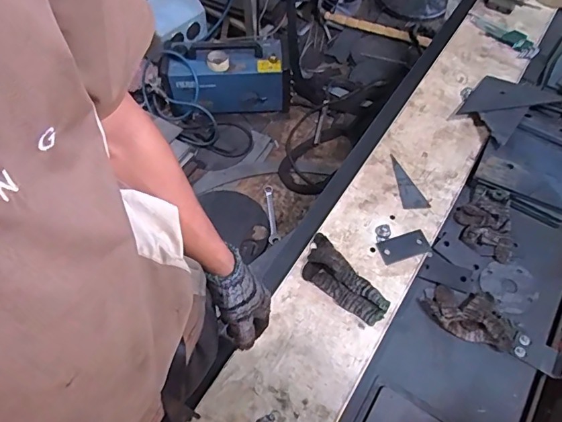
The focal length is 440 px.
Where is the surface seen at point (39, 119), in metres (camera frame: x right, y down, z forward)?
(-0.132, -0.050, 0.242)

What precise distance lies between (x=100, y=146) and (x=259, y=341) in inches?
22.08

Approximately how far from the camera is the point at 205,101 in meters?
2.273

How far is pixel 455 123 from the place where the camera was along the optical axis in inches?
42.08

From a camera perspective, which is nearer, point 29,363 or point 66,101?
point 66,101

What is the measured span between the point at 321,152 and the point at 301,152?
10.5cm

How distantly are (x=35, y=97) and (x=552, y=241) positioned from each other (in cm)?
99.2

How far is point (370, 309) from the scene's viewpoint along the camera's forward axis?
811mm

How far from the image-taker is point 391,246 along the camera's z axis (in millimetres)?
894

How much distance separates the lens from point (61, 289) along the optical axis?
285 millimetres

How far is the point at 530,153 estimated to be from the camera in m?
0.991

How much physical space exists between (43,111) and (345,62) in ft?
8.136

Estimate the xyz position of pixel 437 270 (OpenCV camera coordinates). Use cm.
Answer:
(31.2, 11.8, 88.3)

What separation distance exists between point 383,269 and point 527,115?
1.792ft

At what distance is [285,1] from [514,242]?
184.3 cm

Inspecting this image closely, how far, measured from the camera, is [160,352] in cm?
38.9

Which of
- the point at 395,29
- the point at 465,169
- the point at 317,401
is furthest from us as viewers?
the point at 395,29

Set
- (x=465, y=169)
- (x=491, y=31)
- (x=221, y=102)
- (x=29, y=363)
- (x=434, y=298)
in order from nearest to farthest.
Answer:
(x=29, y=363)
(x=434, y=298)
(x=465, y=169)
(x=491, y=31)
(x=221, y=102)

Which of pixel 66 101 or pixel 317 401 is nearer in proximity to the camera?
pixel 66 101

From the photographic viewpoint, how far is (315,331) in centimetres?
80.9

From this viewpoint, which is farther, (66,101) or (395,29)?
(395,29)

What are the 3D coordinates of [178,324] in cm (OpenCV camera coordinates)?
(-9.7, 10.8, 42.1)

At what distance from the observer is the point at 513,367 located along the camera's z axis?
790 millimetres
